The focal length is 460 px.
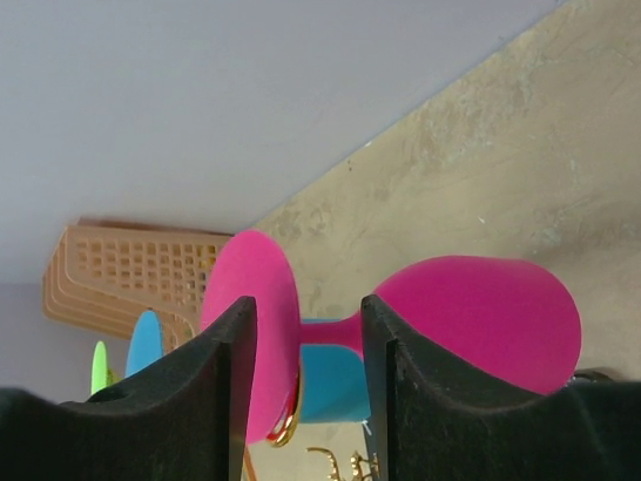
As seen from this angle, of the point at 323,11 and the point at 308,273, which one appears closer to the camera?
the point at 323,11

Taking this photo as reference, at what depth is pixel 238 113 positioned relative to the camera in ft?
1.564

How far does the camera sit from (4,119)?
433 mm

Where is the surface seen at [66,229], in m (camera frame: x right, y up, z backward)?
(-0.374, 0.016, -0.665)

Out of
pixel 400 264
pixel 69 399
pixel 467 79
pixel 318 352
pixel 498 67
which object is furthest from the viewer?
pixel 69 399

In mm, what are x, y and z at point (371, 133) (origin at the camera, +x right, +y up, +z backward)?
(59, 125, -542)

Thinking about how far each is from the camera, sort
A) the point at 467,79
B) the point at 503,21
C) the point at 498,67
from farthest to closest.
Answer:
1. the point at 467,79
2. the point at 498,67
3. the point at 503,21

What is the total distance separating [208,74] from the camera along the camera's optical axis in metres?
0.412

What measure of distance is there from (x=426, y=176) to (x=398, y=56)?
0.122 meters

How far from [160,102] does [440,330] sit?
1.198ft

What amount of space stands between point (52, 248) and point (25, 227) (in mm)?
102

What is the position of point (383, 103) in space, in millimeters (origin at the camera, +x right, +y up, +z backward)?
(66, 144, -491)

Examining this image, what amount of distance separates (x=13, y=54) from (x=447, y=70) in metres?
0.377

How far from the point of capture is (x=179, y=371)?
0.084 m

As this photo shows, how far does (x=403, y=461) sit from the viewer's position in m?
0.081

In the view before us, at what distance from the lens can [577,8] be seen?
36.8cm

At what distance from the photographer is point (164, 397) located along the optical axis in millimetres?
68

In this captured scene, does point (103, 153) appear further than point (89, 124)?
Yes

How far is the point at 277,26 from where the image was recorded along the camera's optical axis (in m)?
0.368

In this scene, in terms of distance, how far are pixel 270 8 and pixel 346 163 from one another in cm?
26.0

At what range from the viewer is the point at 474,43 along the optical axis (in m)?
0.417

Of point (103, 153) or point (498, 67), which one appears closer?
point (498, 67)

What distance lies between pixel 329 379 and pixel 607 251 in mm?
223
